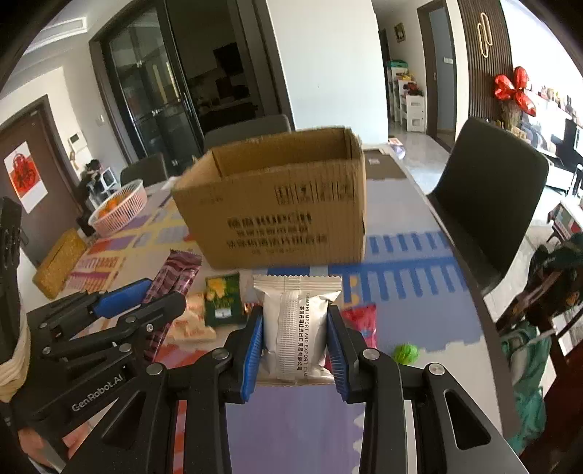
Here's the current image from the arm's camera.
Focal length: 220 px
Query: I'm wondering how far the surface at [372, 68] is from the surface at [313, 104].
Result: 44.2 centimeters
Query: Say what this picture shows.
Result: It shows a robot gripper around a pale packet above a table that holds a large open box and some other small packages.
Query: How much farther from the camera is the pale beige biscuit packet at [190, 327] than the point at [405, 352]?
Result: 6.6 centimeters
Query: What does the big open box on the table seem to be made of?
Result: Brown cardboard
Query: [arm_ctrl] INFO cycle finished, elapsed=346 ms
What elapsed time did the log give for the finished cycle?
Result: The log gave an elapsed time of 346 ms.
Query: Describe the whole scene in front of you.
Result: Black robot arms with a two-jaw gripper reach over a table with a patterned covering, where a large open cardboard box stands behind several small packets. A pale packet sits between the blue-lined jaws, and a small green bumpy object lies to the right. Dark chairs surround the table, and the room beyond has a glass-fronted cabinet, a doorway and red balloons.
